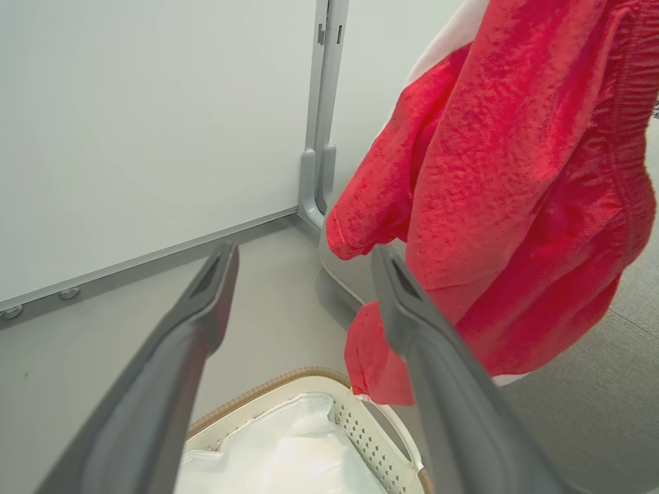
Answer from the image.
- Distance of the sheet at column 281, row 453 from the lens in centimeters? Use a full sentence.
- Along the camera's viewing axis, the sheet at column 281, row 453 is 46.3 centimetres out.
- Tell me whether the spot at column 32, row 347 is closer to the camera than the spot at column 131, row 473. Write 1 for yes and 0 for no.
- 0
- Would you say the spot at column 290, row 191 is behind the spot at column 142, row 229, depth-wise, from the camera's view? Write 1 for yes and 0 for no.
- 1
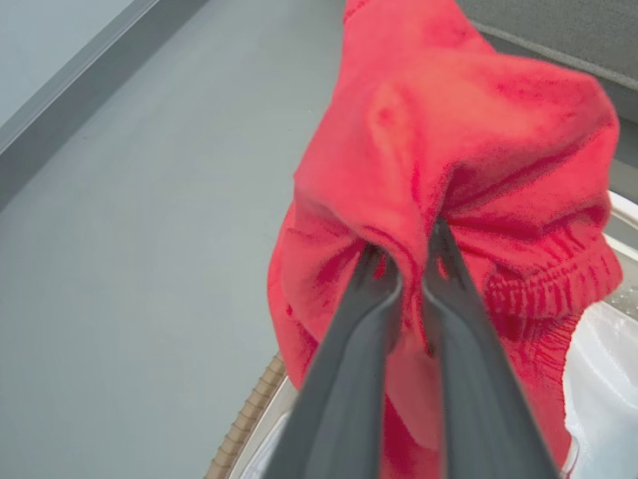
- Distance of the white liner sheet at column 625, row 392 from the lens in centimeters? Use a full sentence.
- Along the camera's viewing axis, the white liner sheet at column 625, row 392 is 27.0 centimetres out.
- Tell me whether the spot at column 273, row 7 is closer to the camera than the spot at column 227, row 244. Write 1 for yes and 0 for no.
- 0
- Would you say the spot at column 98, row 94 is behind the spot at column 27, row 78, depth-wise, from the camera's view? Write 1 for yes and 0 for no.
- 1
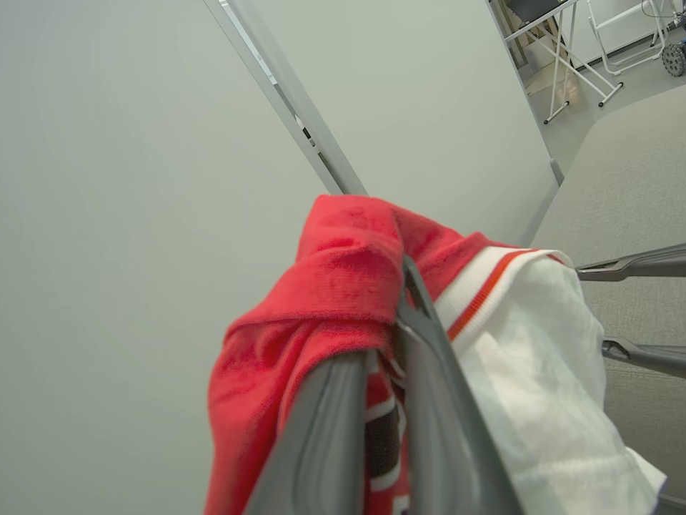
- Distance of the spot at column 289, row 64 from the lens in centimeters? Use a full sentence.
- Along the camera's viewing axis, the spot at column 289, row 64 is 71.6 centimetres out.
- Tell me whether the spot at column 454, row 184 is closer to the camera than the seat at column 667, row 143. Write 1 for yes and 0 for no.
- 0
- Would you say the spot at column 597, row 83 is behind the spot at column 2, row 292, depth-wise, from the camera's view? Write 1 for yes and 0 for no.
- 1
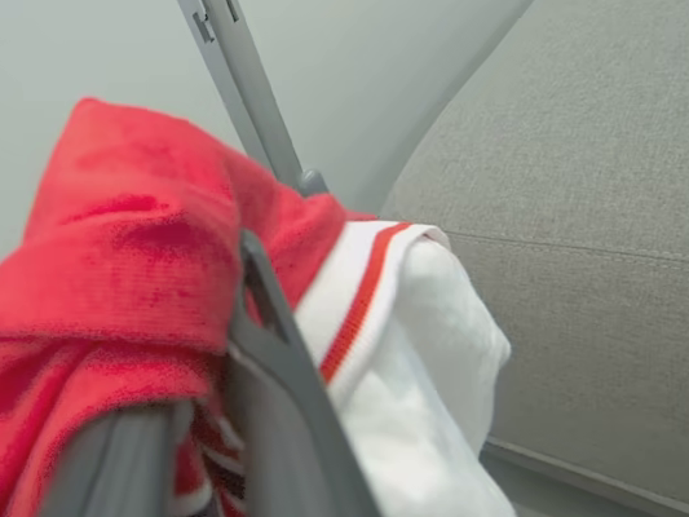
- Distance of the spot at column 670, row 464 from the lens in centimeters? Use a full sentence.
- Along the camera's viewing axis, the spot at column 670, row 464 is 53.3 centimetres out.
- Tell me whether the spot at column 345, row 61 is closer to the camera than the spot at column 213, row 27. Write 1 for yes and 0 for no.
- 0
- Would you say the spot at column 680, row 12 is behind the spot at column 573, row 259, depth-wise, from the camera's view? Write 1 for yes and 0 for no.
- 1
